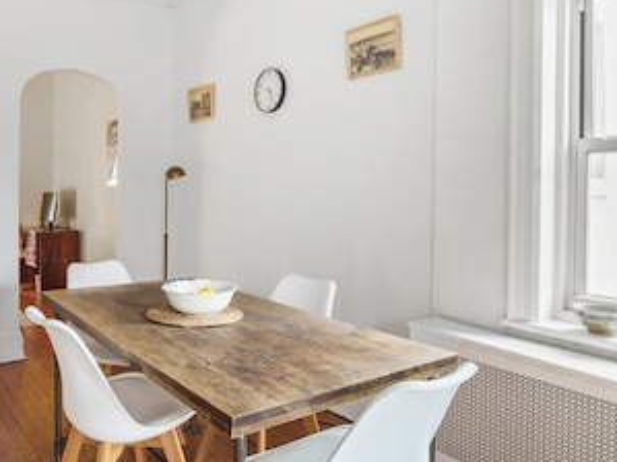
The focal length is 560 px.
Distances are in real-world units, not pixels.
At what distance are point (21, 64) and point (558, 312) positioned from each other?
3.77m

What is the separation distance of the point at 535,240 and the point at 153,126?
128 inches

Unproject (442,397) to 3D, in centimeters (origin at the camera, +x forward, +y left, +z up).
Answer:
(135, -29, -37)

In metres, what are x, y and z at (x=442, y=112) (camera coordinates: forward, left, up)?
(2.68, -0.60, 0.56)

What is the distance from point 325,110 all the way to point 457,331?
4.84ft

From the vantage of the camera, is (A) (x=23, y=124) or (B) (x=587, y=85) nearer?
(B) (x=587, y=85)

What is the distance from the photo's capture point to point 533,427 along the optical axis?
7.16ft

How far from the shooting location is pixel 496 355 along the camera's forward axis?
227 centimetres

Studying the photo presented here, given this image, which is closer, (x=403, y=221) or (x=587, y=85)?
(x=587, y=85)

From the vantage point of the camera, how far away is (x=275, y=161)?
12.0 ft

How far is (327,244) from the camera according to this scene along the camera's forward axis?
10.9 ft

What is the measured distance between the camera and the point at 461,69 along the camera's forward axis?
260 cm

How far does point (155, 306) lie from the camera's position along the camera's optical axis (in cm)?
228

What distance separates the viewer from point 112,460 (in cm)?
175

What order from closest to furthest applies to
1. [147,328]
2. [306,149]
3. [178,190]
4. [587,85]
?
[147,328], [587,85], [306,149], [178,190]

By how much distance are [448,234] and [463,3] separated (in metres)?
1.05

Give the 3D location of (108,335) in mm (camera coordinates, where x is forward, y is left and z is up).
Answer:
(1807, 680, -347)

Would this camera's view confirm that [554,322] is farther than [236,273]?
No

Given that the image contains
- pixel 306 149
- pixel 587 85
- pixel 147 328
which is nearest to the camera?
pixel 147 328

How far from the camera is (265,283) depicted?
3.78 metres

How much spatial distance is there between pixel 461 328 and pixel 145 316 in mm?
1334

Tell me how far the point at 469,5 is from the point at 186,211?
274 cm

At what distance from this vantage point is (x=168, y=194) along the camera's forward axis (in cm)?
465
